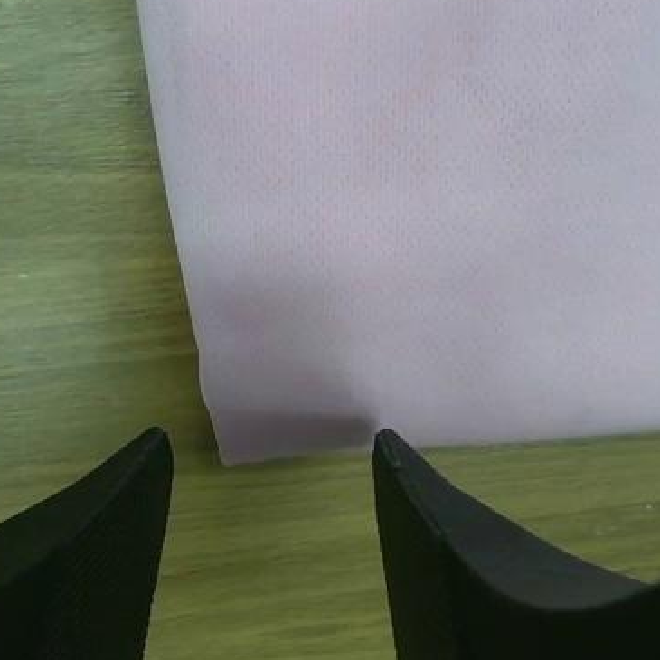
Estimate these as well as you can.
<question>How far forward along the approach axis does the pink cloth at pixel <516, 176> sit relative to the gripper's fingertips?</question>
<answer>1.7 in</answer>
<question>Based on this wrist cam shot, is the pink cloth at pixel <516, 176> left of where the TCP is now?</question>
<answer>Nope</answer>
